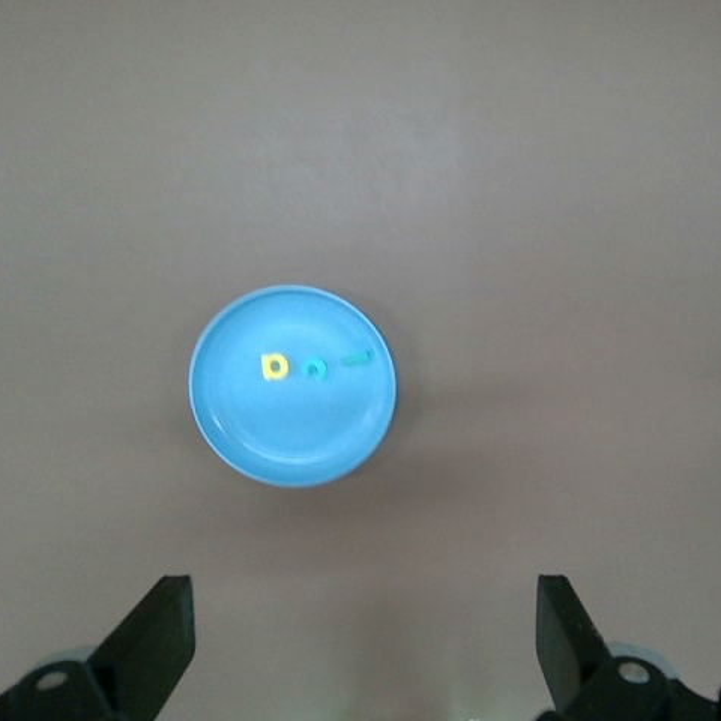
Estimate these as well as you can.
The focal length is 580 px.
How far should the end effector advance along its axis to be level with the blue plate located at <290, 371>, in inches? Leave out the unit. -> 16.4
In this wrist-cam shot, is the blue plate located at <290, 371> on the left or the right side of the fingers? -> left
